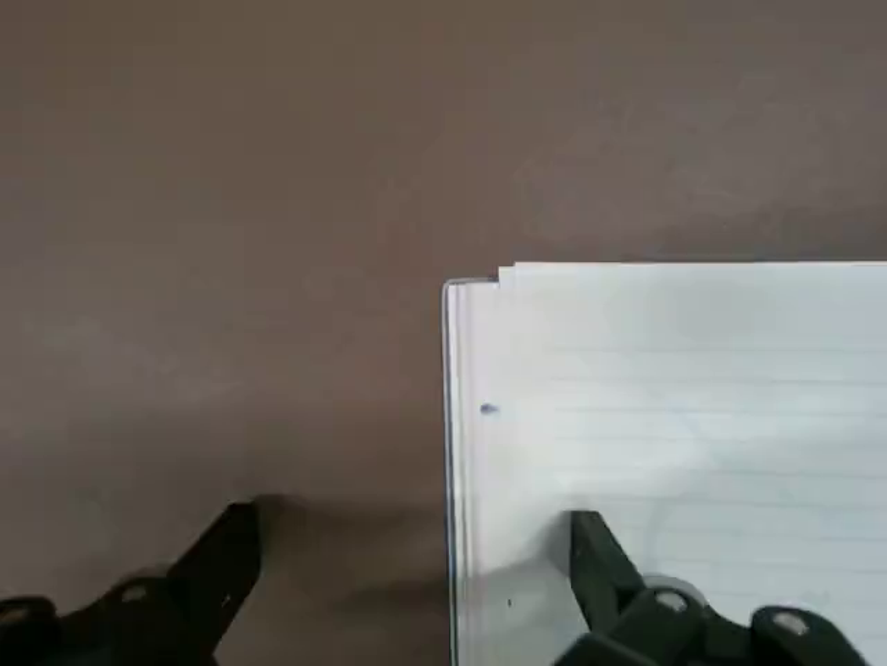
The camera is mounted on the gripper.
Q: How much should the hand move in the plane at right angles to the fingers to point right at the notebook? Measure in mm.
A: right by 76 mm, then up by 36 mm
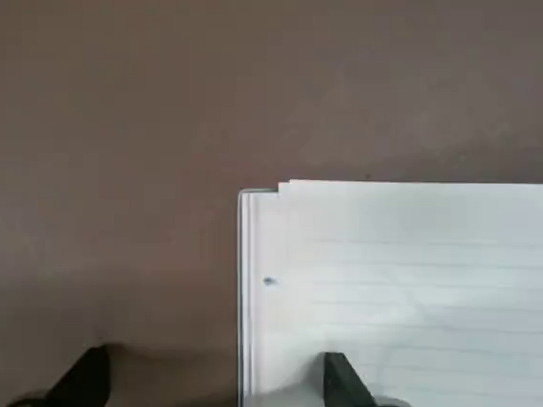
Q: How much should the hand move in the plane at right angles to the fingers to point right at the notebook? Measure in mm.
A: right by 76 mm, then up by 35 mm
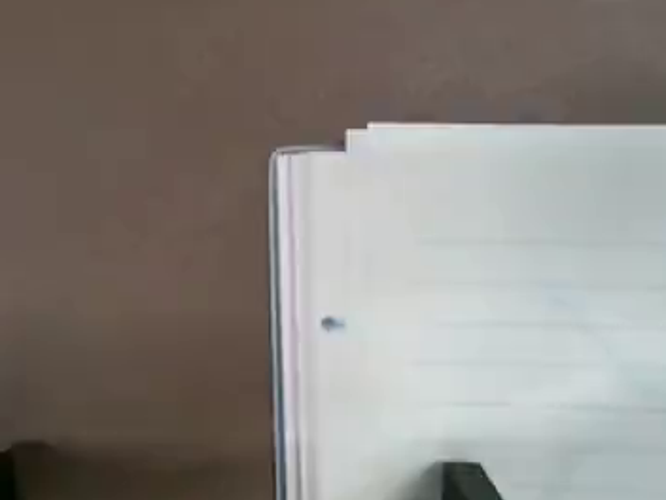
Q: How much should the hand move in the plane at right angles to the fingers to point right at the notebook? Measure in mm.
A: right by 76 mm, then up by 35 mm
